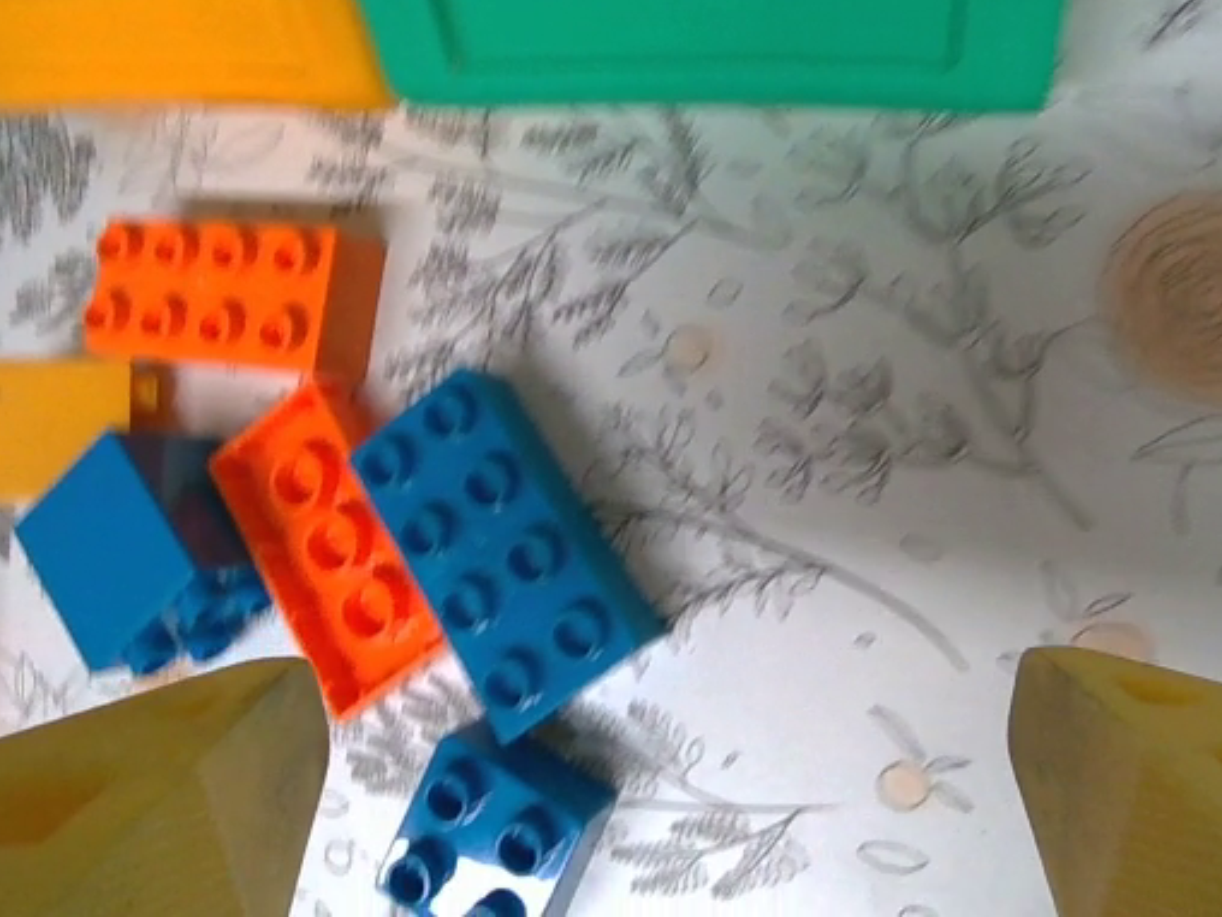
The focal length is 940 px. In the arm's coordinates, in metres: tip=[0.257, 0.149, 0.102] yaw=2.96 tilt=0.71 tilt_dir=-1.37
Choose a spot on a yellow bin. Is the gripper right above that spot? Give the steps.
Yellow bin: pixel (1, 3)
Spot straight below the gripper: (806, 620)
Error right in the image ≈ -0.157 m
Error up in the image ≈ 0.128 m
Image right, in the arm's axes = (cos(yaw), sin(yaw)) = (cos(2.96), sin(2.96)) = (-0.984, 0.181)
Image up, in the arm's axes = (-sin(yaw), cos(yaw)) = (-0.181, -0.984)
Move = error right × image right + error up × image up = -0.157 × (-0.984, 0.181) + 0.128 × (-0.181, -0.984) = (0.131, -0.154) m
New position = tip + move = (0.257, 0.149) + (0.131, -0.154) = (0.388, -0.005) m
Length of the move = √(0.131² + (-0.154)²) = 0.202 m
Lined up (within 0.02 m)? 0.202 ≥ 0.02, so no
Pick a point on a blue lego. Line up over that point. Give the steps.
Blue lego: pixel (501, 826)
Spot straight below the gripper: (806, 620)
Error right in the image ≈ -0.053 m
Error up in the image ≈ -0.035 m
Image right, in the arm's axes = (cos(yaw), sin(yaw)) = (cos(2.96), sin(2.96)) = (-0.984, 0.181)
Image up, in the arm's axes = (-sin(yaw), cos(yaw)) = (-0.181, -0.984)
Move = error right × image right + error up × image up = -0.053 × (-0.984, 0.181) + (-0.035) × (-0.181, -0.984) = (0.058, 0.025) m
New position = tip + move = (0.257, 0.149) + (0.058, 0.025) = (0.315, 0.174) m
Length of the move = √(0.058² + 0.025²) = 0.063 m
Lined up before moving (within 0.02 m)? 0.063 ≥ 0.02, so no
